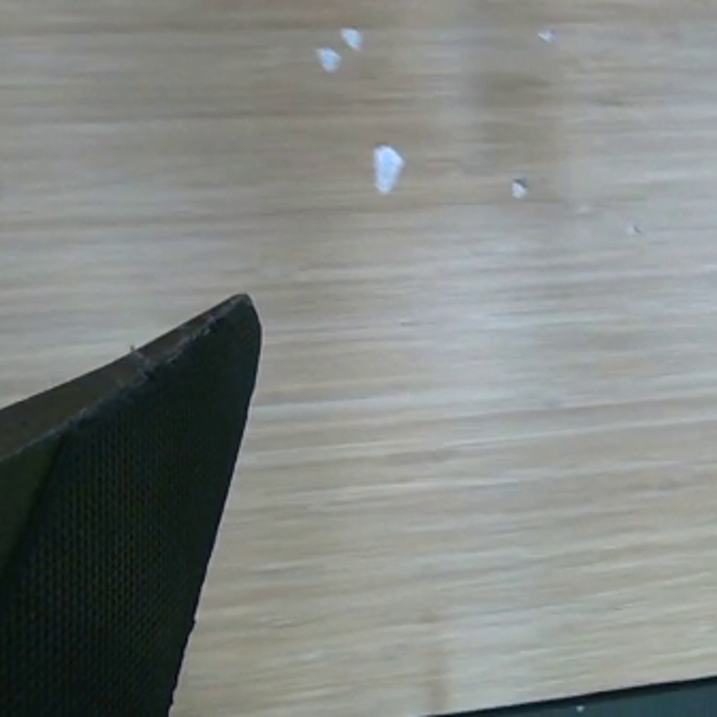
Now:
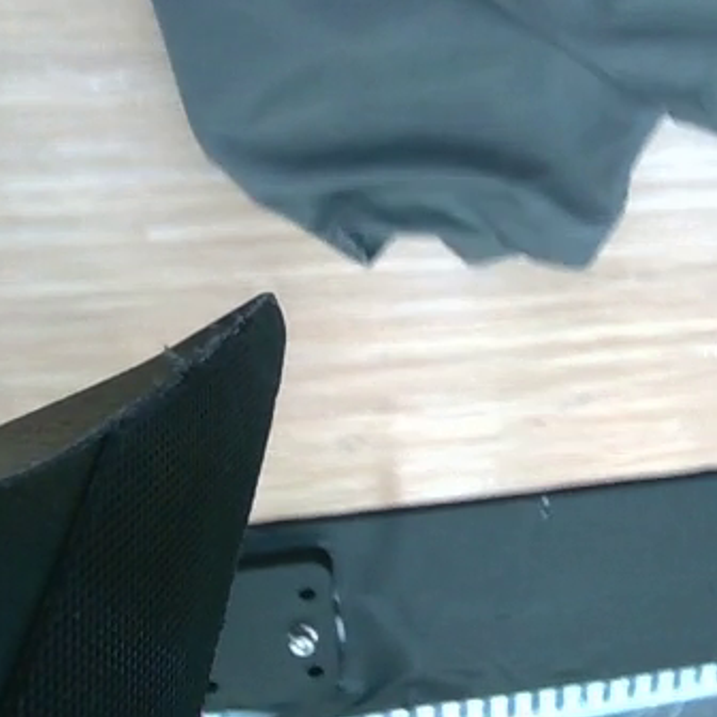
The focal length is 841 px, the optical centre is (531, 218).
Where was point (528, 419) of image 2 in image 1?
[561, 626]
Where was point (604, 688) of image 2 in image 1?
out of view
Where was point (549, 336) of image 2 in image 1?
[579, 545]
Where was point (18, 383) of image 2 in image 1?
hidden
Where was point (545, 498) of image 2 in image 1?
[579, 705]
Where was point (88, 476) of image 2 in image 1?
on the gripper
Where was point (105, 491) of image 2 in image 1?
on the gripper
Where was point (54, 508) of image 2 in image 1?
on the gripper
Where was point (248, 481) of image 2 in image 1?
on the gripper
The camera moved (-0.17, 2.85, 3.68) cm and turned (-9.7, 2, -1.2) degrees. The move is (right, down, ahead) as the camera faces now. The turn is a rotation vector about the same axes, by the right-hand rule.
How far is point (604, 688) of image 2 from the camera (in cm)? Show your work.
In image 1: out of view, so can't triangulate
Depth ≈ 37.8 cm
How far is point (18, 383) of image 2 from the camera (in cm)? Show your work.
In image 1: hidden, so can't triangulate
Depth ≈ 27.6 cm
